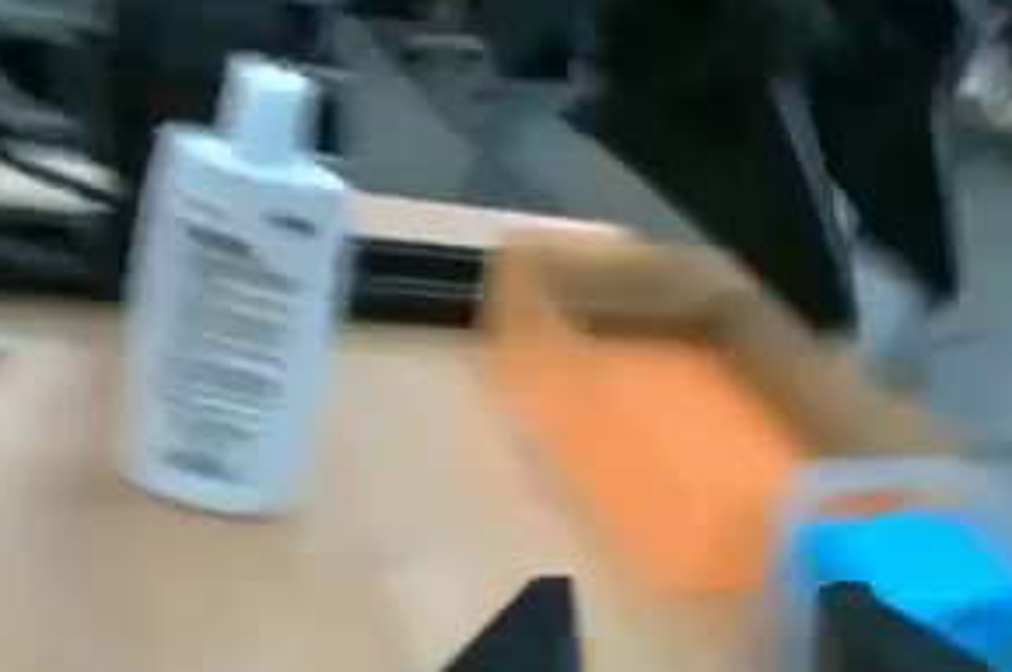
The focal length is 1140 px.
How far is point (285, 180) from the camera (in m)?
0.40
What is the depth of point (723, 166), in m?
0.25
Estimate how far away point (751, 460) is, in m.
0.65
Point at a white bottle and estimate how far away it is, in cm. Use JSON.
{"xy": [239, 229], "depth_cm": 40.7}
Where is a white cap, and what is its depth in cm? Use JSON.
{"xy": [264, 110], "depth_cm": 39.5}
